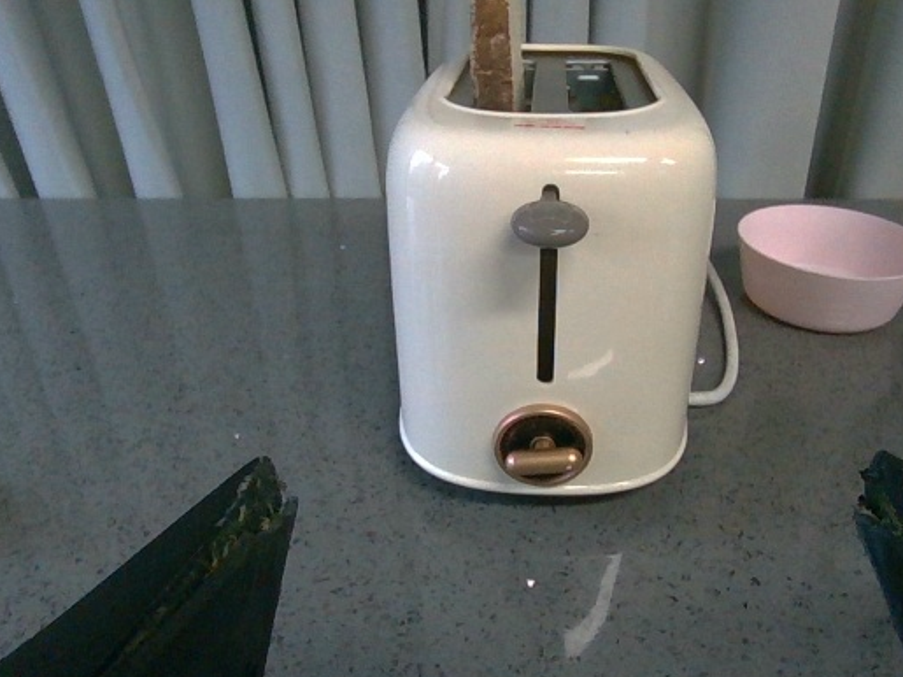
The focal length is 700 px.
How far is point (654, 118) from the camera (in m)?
0.253
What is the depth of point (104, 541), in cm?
29.1
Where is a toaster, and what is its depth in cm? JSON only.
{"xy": [551, 223], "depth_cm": 21.6}
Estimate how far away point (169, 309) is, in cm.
46.6
